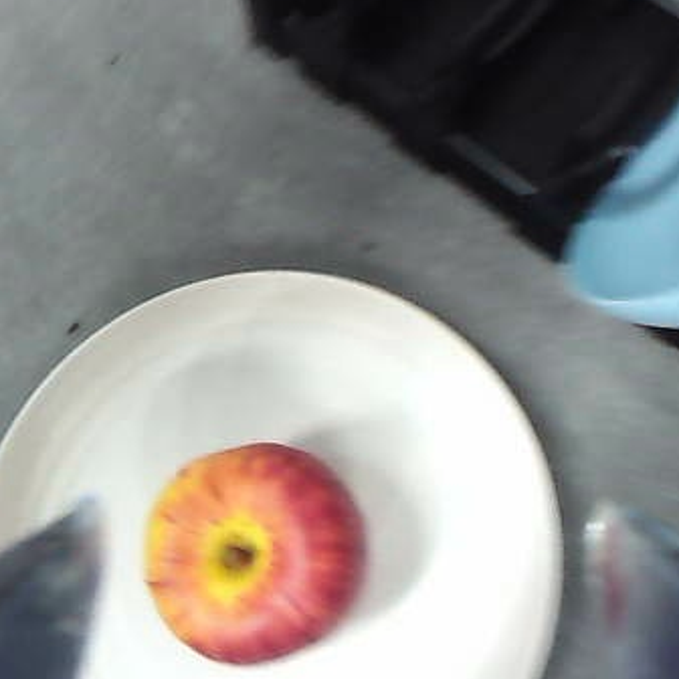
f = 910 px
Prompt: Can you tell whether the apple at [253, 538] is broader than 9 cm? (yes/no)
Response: No

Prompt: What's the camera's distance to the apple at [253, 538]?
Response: 266 mm

